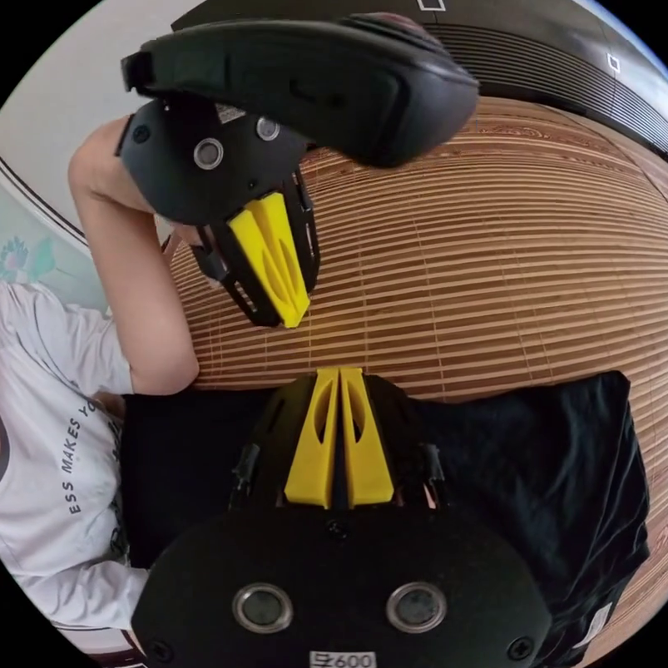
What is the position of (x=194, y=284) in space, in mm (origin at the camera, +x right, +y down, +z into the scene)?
(-360, -127, 539)

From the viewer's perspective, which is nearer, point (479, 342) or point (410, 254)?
point (479, 342)

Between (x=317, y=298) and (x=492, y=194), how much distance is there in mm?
405

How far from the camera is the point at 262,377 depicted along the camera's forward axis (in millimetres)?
375

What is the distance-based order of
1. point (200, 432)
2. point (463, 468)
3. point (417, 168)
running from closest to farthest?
point (463, 468) → point (200, 432) → point (417, 168)

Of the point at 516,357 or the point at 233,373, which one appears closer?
the point at 516,357

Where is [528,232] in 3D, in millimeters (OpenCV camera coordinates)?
(338, -182, 302)

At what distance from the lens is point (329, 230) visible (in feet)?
1.452

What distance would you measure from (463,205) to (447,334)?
0.269 metres

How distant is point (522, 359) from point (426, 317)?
0.489 feet

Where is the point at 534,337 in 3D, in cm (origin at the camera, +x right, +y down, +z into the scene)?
(27.8, 0.2, 25.4)

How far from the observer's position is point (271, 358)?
382mm

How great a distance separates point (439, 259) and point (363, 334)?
0.173 metres

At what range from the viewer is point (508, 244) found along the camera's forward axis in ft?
1.013

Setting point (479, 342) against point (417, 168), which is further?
point (417, 168)

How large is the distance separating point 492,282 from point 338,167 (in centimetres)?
48.2

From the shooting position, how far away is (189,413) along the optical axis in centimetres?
38.0

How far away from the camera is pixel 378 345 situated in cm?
32.9

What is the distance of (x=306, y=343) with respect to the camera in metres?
0.371

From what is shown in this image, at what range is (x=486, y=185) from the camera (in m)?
0.363

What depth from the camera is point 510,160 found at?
37.1cm

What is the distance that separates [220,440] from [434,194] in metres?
0.597

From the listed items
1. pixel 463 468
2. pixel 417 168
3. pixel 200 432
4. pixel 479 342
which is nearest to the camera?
pixel 463 468
